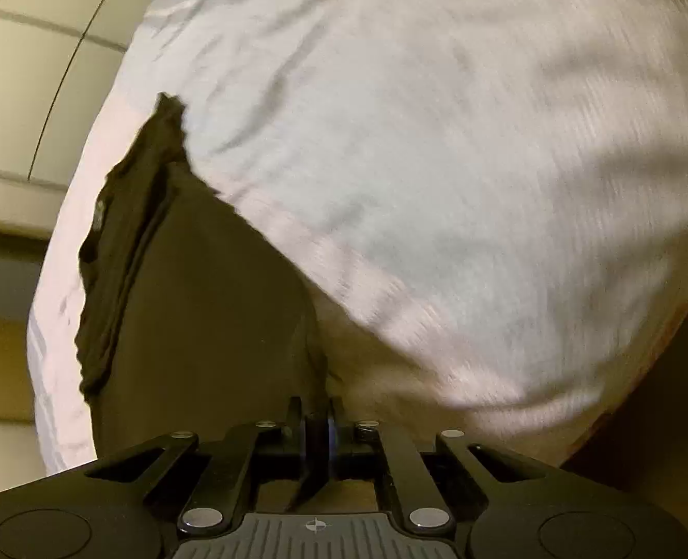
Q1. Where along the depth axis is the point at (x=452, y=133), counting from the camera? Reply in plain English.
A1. The depth at the point at (x=452, y=133) is 18 centimetres.

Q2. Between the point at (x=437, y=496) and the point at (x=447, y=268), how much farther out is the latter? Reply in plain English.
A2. From the viewpoint, the point at (x=447, y=268) is farther than the point at (x=437, y=496) by approximately 12 centimetres.

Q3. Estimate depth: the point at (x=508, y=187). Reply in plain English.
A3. The point at (x=508, y=187) has a depth from the camera of 16 centimetres.

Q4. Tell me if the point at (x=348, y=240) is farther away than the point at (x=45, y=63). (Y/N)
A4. N

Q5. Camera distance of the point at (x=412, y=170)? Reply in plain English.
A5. Measured from the camera, the point at (x=412, y=170) is 19 centimetres away.

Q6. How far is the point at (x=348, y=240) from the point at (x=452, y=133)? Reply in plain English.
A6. The point at (x=348, y=240) and the point at (x=452, y=133) sit about 8 centimetres from each other.

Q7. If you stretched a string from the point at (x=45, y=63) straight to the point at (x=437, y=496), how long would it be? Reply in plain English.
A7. The actual distance between the point at (x=45, y=63) and the point at (x=437, y=496) is close to 231 centimetres.

